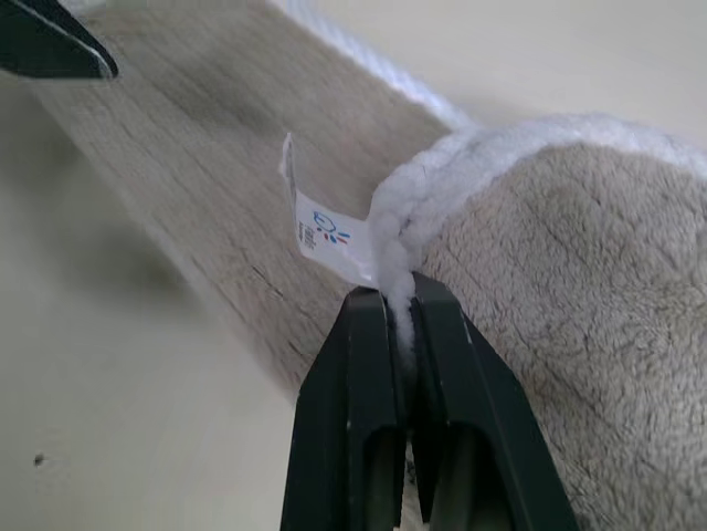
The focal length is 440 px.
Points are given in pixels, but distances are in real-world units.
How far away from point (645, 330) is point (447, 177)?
5.4 cm

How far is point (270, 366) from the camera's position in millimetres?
109

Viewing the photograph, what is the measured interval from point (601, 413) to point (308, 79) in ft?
0.50

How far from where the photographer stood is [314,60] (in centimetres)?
17.9

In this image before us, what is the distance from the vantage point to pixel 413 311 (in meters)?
0.08

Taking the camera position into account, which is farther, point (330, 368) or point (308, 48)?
point (308, 48)

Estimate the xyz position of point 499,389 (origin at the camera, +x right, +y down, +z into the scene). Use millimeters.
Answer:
(22, 18, 63)

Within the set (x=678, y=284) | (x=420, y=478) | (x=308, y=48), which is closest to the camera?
(x=420, y=478)

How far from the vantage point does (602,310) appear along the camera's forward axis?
3.68 inches

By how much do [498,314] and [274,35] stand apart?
0.16 metres

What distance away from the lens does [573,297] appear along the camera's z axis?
0.10 metres

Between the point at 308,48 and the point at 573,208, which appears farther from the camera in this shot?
the point at 308,48

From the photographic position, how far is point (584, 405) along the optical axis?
8.5 centimetres

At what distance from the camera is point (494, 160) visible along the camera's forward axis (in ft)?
0.35

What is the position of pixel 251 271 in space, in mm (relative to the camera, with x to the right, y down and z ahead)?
(-27, 2, 121)

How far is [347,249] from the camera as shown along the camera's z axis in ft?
0.30

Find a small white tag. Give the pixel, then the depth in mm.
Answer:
(323, 232), 97 mm

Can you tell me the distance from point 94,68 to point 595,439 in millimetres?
139
